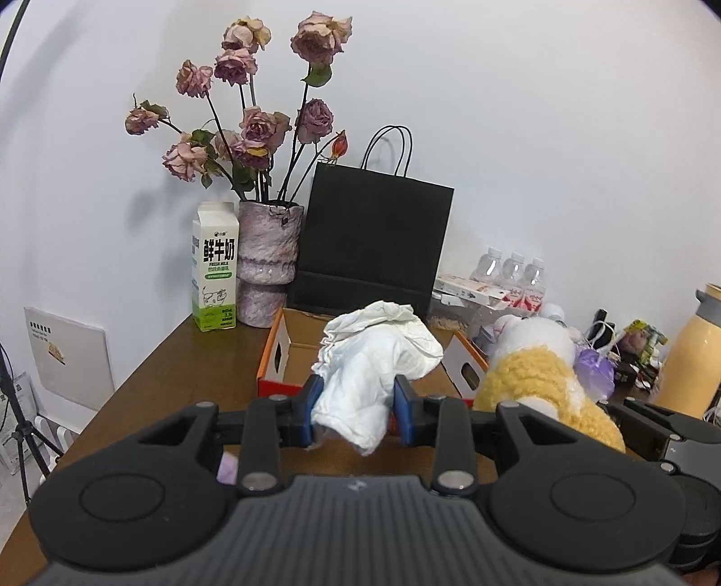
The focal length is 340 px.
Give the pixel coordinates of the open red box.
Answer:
(288, 360)

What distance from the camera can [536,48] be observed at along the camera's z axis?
562 millimetres

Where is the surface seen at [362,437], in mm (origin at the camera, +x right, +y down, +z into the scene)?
(1, 53, 123)

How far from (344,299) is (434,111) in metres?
0.446

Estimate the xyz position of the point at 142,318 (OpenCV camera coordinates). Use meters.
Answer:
(-0.576, 0.049, 0.763)

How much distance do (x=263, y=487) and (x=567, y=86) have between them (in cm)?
95.1

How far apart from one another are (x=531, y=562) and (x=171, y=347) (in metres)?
0.590

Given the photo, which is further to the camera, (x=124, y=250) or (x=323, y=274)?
(x=124, y=250)

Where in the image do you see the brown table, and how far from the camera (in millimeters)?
(149, 383), 408 millimeters

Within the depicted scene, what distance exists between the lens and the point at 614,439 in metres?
0.127

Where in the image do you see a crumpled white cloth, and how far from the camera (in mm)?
[373, 360], 150 mm

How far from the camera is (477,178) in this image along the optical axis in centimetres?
67.9

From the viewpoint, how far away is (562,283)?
76.3 cm

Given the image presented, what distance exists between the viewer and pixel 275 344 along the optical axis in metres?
0.476

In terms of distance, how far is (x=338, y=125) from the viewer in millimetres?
638

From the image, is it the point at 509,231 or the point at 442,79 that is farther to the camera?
the point at 509,231

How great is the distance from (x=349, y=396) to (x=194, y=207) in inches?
27.83

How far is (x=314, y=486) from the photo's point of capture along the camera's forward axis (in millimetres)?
58

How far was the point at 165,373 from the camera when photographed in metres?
0.442
